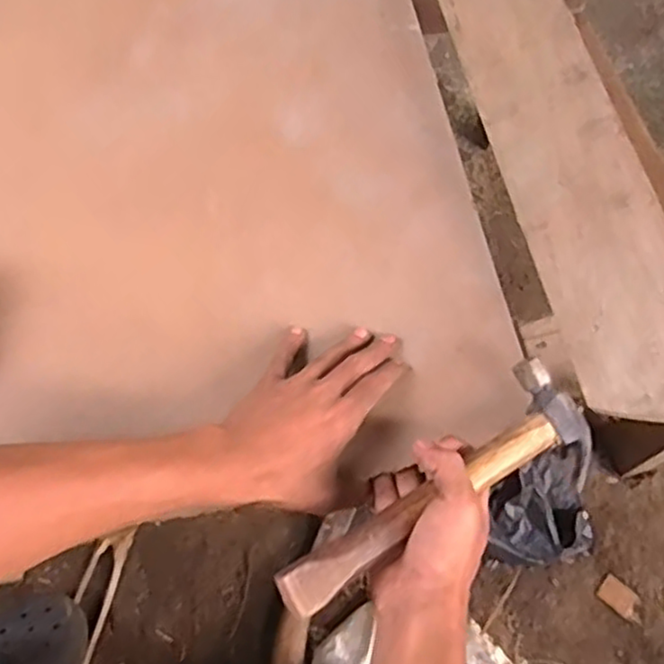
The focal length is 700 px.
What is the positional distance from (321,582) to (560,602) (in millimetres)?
505

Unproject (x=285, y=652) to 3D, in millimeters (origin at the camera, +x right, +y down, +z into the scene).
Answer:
(-49, 342, 749)

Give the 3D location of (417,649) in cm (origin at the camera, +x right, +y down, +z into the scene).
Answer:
(4.7, 17.5, 38.7)

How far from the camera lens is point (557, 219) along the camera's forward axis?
0.562 m

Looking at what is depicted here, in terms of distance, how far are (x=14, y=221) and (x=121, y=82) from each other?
181 millimetres

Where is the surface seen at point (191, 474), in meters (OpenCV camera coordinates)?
(-0.084, 0.085, 0.417)

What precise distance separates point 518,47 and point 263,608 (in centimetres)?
63.9

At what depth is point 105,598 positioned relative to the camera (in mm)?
801

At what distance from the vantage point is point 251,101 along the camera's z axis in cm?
67.0

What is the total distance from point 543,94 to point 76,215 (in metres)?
0.425

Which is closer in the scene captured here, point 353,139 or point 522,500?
point 353,139

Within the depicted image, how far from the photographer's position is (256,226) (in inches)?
24.47

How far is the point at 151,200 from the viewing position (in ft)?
2.097

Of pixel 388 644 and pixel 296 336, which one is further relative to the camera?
pixel 296 336

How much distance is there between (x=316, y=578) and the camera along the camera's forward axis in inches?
16.26

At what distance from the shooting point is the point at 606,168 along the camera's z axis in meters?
0.548

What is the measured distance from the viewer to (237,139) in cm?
65.3

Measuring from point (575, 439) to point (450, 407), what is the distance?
0.094 meters

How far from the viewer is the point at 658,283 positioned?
0.504 m

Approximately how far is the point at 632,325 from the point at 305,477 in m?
0.260

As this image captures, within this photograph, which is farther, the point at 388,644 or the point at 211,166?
the point at 211,166

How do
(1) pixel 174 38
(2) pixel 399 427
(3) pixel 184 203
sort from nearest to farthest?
(2) pixel 399 427
(3) pixel 184 203
(1) pixel 174 38

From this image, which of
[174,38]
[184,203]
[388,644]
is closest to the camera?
[388,644]
